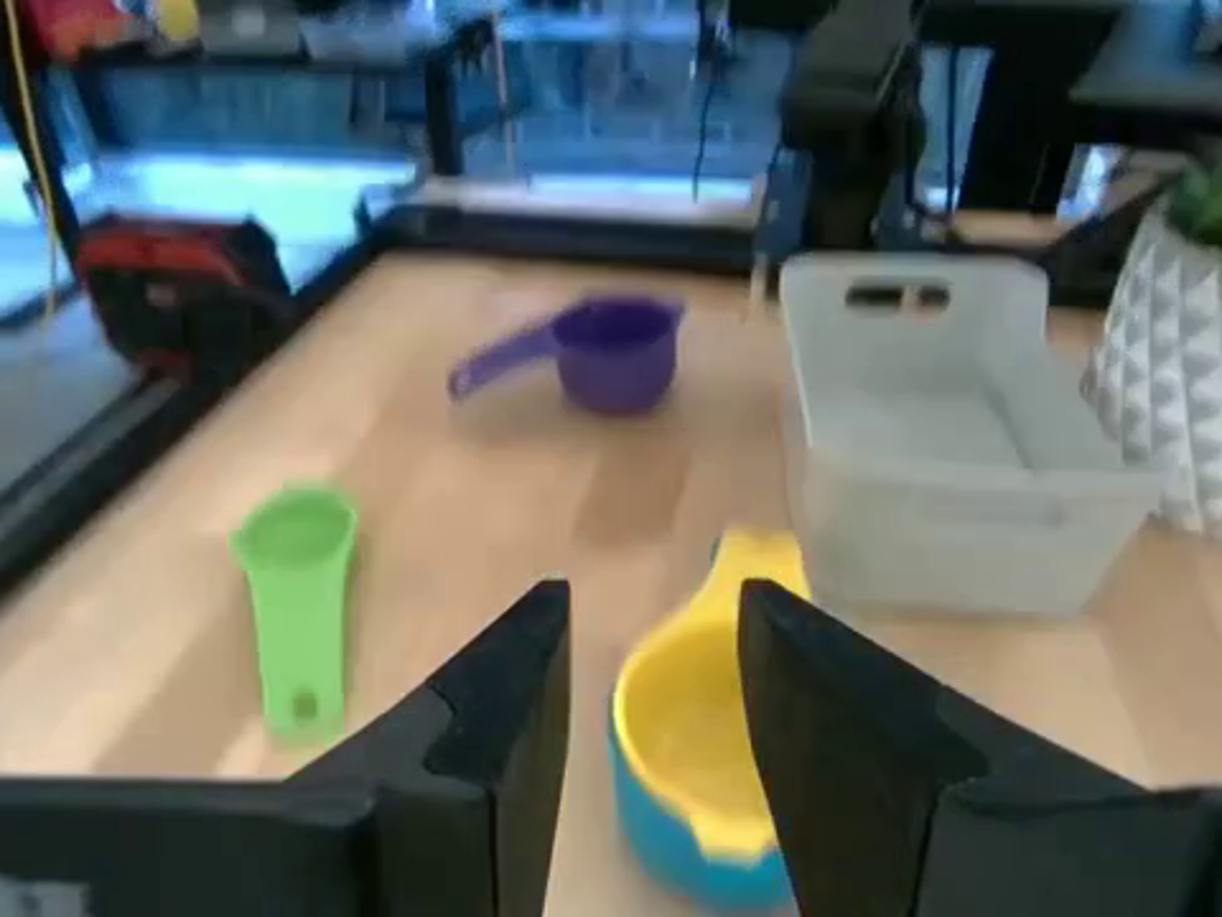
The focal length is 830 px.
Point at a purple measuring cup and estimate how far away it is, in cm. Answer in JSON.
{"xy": [604, 340], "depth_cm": 50.8}
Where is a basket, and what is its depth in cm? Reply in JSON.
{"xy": [971, 505], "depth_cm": 31.1}
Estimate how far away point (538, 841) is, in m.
0.078
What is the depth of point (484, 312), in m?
0.606
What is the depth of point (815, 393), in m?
0.492
